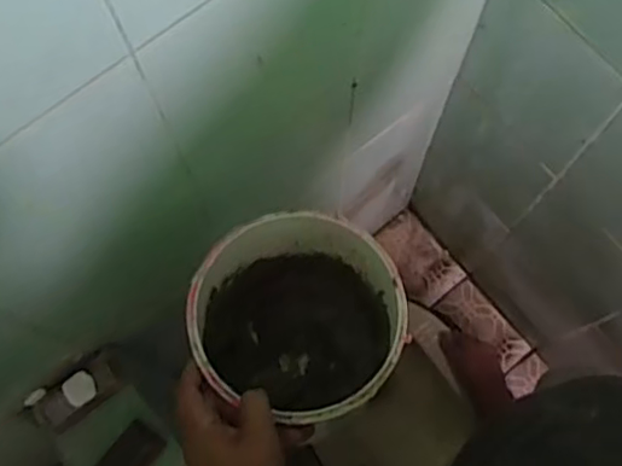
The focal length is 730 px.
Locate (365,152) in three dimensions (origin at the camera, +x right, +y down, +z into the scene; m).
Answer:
(0.078, -0.115, 1.047)

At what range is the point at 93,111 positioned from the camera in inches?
20.23

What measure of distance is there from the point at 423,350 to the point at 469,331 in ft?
0.40

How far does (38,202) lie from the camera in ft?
1.90

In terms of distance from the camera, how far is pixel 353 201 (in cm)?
125.8

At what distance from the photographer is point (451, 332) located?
1587mm

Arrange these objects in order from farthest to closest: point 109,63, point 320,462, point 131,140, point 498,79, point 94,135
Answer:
point 320,462 → point 498,79 → point 131,140 → point 94,135 → point 109,63

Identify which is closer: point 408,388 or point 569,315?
point 569,315

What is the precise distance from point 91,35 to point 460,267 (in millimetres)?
1287

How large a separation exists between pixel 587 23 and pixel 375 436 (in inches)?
42.44

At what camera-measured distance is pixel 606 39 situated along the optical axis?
725mm

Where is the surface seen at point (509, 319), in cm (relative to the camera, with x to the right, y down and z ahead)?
(43.8, 19.1, 160.5)

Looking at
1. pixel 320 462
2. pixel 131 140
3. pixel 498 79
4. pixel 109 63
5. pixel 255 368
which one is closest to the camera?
pixel 109 63

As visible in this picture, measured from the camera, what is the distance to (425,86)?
1.02 metres

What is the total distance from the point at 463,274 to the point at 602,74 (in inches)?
35.12

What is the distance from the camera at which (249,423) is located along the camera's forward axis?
55.5cm

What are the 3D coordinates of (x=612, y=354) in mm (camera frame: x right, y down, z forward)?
(512, 206, 1227)

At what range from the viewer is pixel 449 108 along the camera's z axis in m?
1.13

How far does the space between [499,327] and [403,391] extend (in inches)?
10.08

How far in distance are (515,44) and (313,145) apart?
0.27 metres

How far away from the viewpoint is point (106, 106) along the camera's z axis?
1.718 ft

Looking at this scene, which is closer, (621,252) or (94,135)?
(94,135)

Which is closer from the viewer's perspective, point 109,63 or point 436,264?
point 109,63
